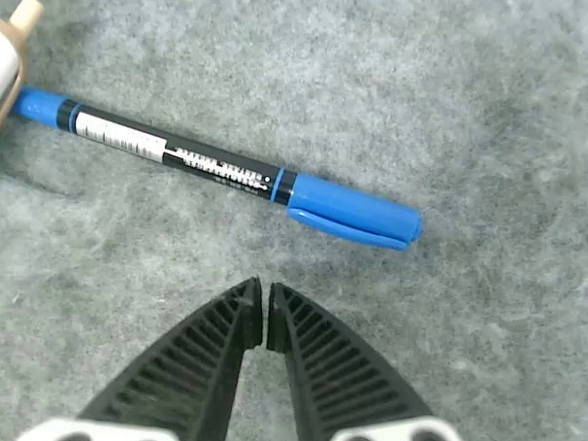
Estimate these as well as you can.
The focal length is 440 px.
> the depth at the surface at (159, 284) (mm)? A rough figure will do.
134
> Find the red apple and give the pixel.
Not visible.
